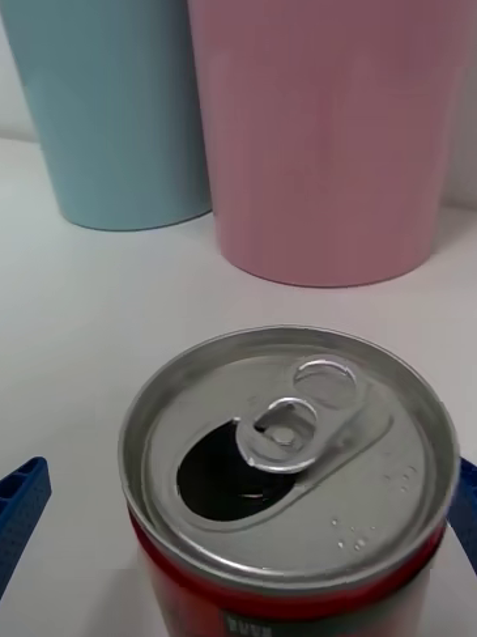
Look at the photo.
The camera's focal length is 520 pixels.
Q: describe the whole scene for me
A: An opened drink can with a silver top and red on its side is up close, between two blue gripper fingers. Behind it, a teal container and a pink container stand side by side on a white surface.
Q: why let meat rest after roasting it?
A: Resting lets the juices settle so less runs out when you cut it.
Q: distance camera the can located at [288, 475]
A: 7.7cm
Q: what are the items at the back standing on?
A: a white surface
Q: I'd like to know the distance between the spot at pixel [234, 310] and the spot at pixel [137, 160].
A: 13.7cm
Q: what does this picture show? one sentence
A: A close view of an opened drink can between blue gripper fingers, with a teal and a pink container behind it on a white surface.
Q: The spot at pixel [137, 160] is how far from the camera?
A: 35.0cm
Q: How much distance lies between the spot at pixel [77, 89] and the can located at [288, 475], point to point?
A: 31.7cm
